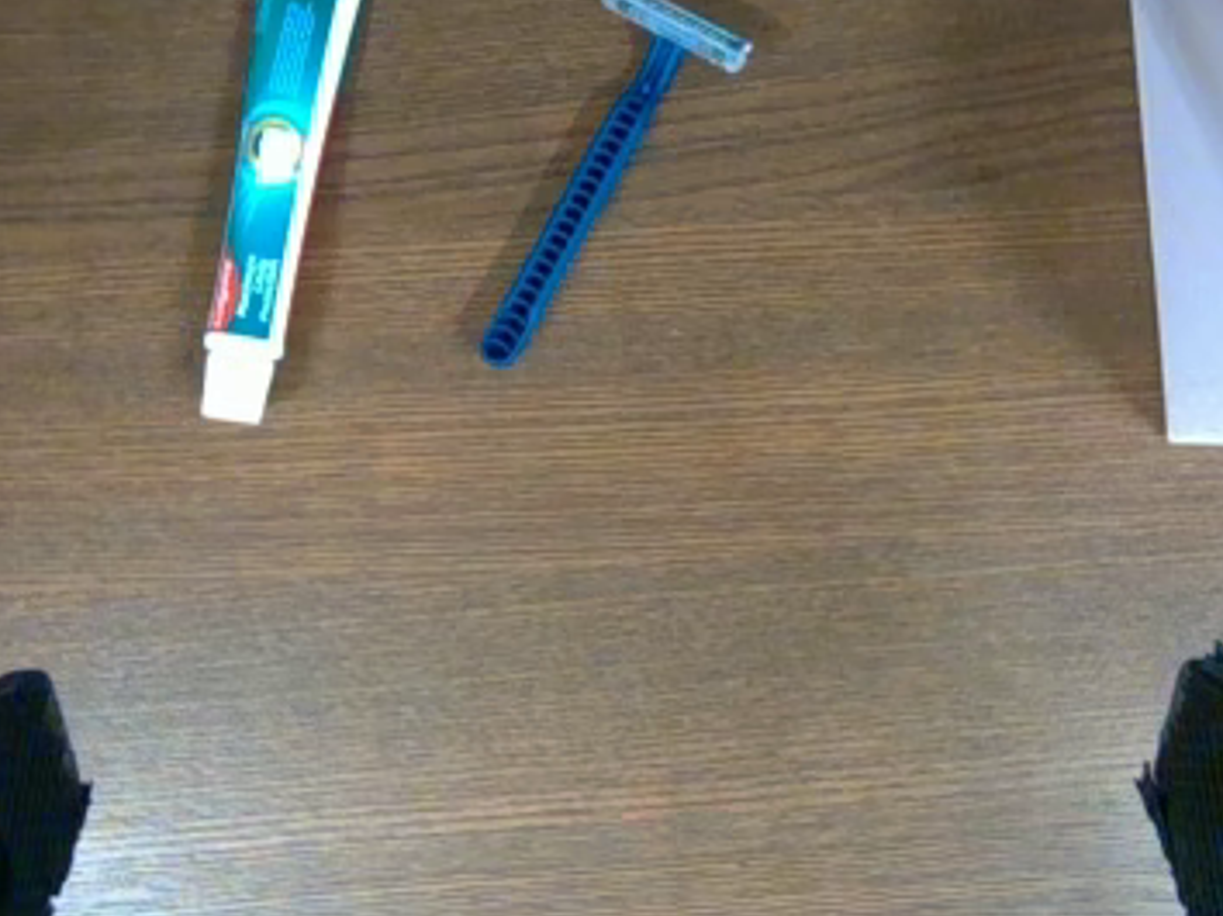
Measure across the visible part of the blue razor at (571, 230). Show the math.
Actual size ~ 11.4 cm
Opposite edges: (502, 369), (683, 8)
Apparent size = sqrt((683 - 502)**2 + (369 - 8)**2) = 404 px
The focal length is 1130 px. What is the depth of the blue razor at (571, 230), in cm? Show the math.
Depth = focal length * actual size / apparent size = 1130 * 11.4 / 404 = 31.9 cm
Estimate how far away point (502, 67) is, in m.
0.33
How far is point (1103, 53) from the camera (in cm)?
32.3
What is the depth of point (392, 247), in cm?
32.7
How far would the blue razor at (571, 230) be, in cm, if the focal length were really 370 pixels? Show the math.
Depth = focal length * actual size / apparent size = 370 * 11.4 / 404 = 10.4 cm
